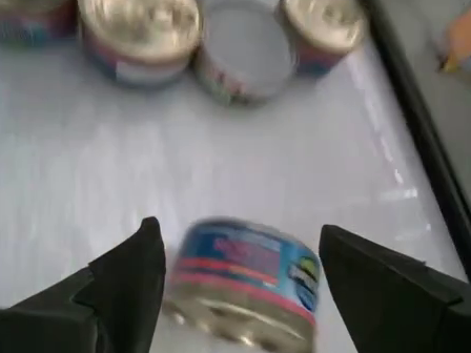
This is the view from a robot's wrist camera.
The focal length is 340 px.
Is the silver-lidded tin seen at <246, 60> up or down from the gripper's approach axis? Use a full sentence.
To aim directly at the silver-lidded tin seen at <246, 60>, the end effector must shift, in its own frame, up.
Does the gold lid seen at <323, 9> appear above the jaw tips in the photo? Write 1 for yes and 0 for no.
1.
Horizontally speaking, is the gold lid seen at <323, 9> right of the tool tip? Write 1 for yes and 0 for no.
1
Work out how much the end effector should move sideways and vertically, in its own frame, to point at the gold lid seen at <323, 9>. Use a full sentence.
The alignment correction needed for the gold lid seen at <323, 9> in gripper coordinates is 8 centimetres to the right and 9 centimetres up.
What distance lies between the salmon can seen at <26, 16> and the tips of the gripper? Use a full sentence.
The distance from the fingertips to the salmon can seen at <26, 16> is 20 centimetres.
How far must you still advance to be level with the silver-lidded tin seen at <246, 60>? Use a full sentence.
The axial distance from the jaws to the silver-lidded tin seen at <246, 60> is 18 centimetres.
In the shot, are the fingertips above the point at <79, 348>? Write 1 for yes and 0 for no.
1.
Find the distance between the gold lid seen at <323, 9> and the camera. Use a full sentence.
Measured from the camera, the gold lid seen at <323, 9> is 30 centimetres away.
